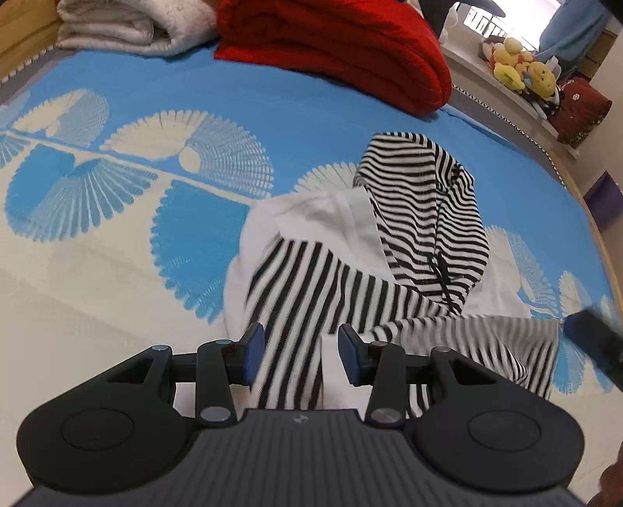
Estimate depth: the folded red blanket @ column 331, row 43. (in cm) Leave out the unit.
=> 50.3
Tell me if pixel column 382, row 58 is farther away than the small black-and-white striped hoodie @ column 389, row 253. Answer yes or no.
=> yes
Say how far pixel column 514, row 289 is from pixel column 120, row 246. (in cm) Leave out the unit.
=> 59.5
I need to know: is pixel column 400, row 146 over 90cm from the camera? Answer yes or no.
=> no
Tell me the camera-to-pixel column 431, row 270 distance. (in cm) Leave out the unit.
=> 35.5
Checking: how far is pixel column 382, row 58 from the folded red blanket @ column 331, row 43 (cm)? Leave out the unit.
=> 11.6
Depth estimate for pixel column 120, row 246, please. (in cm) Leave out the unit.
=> 27.7
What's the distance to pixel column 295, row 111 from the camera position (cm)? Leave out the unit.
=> 49.0
